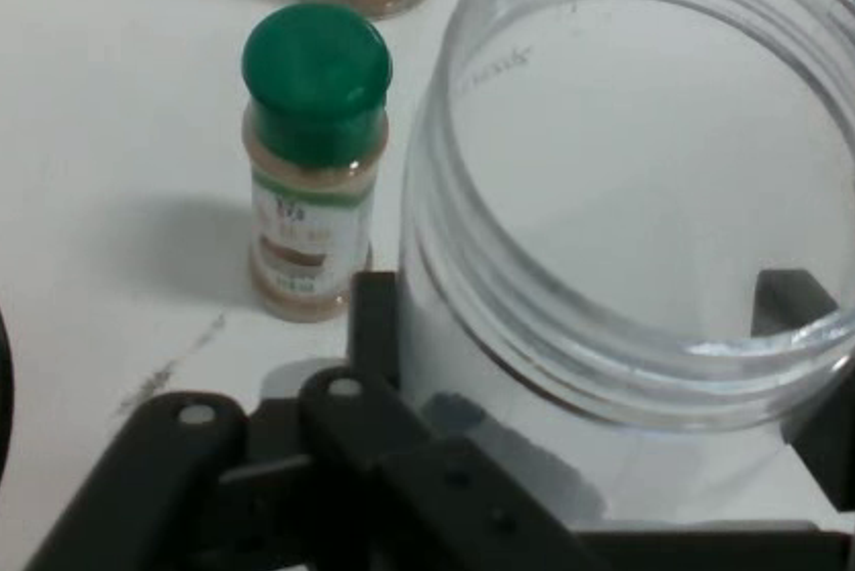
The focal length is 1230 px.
Q1. I'd like to know the width of the small green-capped spice bottle located at (316, 64). (Unit: millimetres)
A1. 31

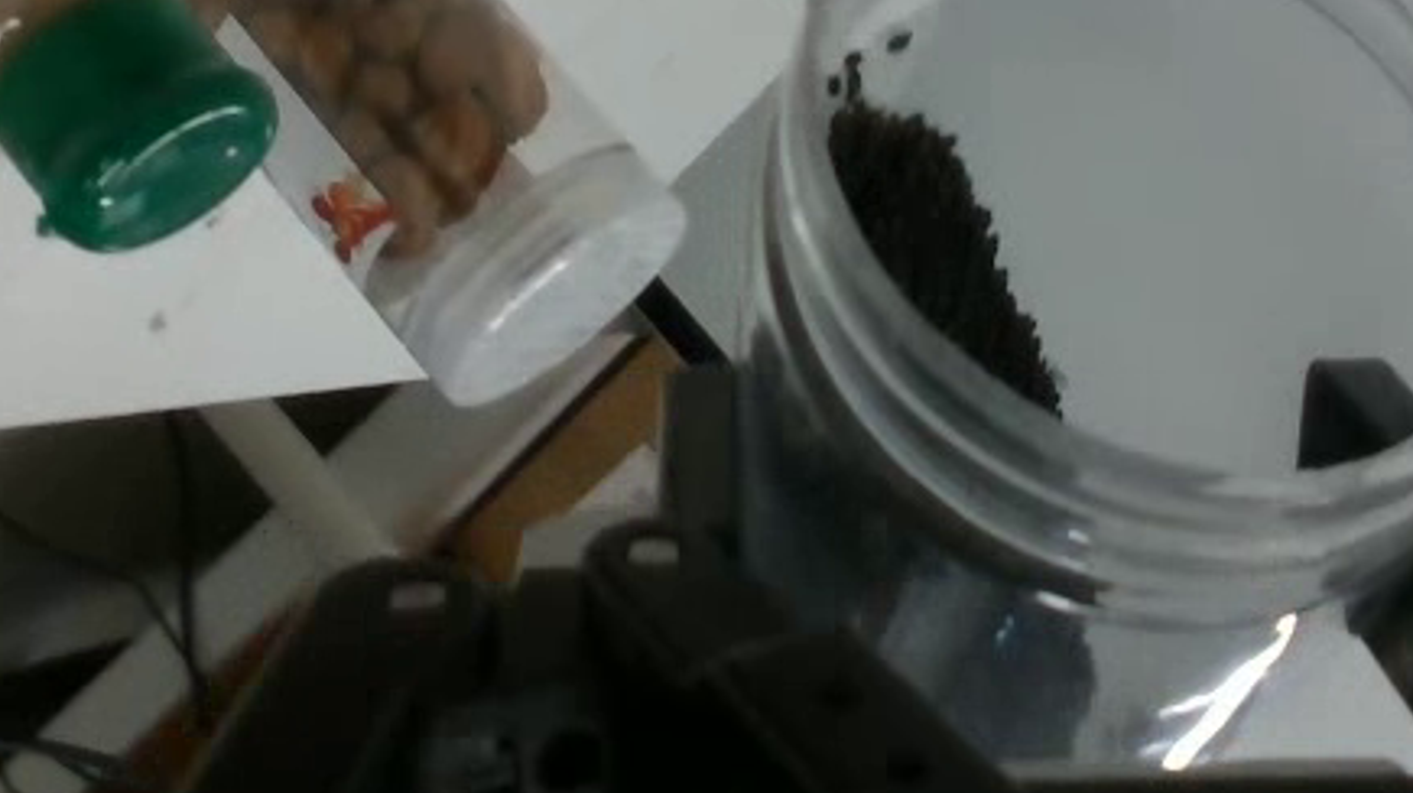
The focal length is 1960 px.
Q2. I'd like to know the width of the green cap located at (121, 105). (Unit: millimetres)
A2. 36

